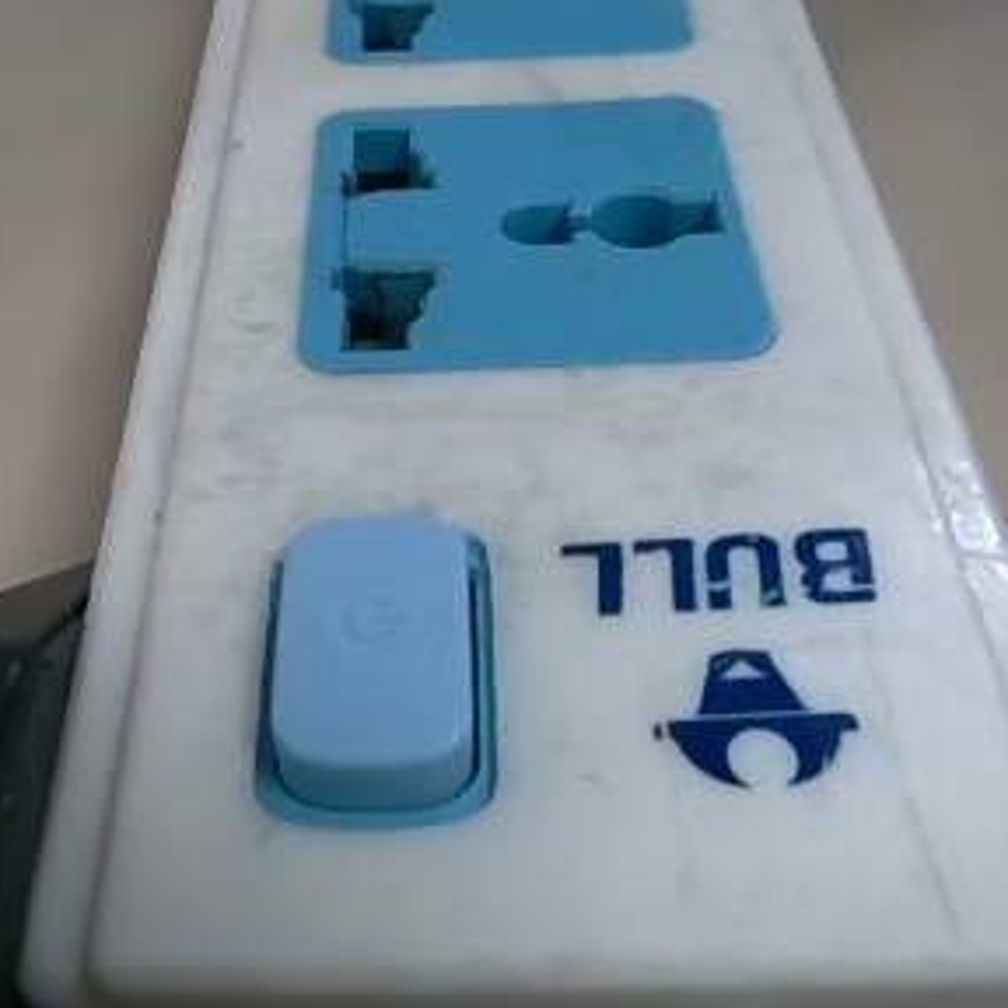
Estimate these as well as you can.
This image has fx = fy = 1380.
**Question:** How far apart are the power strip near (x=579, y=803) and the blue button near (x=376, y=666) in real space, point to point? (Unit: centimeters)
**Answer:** 1.2 centimeters.

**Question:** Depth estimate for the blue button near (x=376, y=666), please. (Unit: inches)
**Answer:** 2.8 inches.

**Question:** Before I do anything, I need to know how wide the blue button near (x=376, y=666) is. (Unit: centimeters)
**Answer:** 1.0 centimeters.

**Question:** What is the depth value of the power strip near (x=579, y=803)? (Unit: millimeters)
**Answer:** 70 millimeters.

